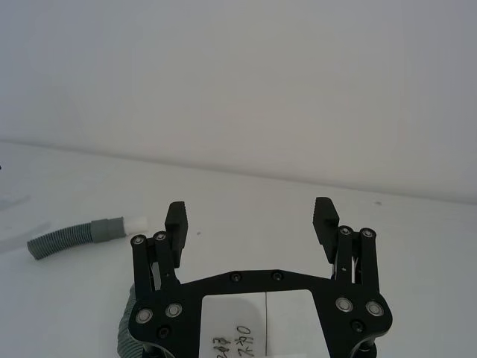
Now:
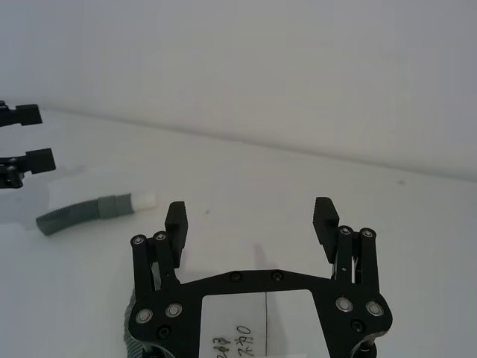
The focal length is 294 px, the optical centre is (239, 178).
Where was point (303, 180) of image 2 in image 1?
[292, 202]
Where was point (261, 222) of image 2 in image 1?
[253, 240]
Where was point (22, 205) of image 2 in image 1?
[12, 232]
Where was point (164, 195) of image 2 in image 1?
[156, 218]
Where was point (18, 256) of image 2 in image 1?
[5, 281]
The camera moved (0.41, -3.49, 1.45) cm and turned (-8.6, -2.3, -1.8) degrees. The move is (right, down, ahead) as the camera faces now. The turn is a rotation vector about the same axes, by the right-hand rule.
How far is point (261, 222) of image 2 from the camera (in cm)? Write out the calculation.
Same point in image 1: (253, 240)
Lens distortion: small
Corrected for the turn = (253, 240) rotated by (8.6, 2.3, 1.8) degrees = (263, 196)
Shift in y = 196 - 222 = -26 px
Pixels from centre = 196 - 178 = 18 px
Depth = (focal length · move down - pixels from centre · move ahead) / shift = (294 · (-3.49) - 18 · 1.45) / (-26) = (-1026.06 - 26.1) / (-26) = -1052.16 / (-26) = 40.5 cm
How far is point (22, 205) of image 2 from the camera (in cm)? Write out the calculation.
Same point in image 1: (12, 232)
Lens distortion: small
Corrected for the turn = (12, 232) rotated by (8.6, 2.3, 1.8) degrees = (32, 180)
Shift in y = 180 - 205 = -25 px
Pixels from centre = 180 - 178 = 2 px
Depth = (focal length · move down - pixels from centre · move ahead) / shift = (294 · (-3.49) - 2 · 1.45) / (-25) = (-1026.06 - 2.9) / (-25) = -1028.96 / (-25) = 41.2 cm
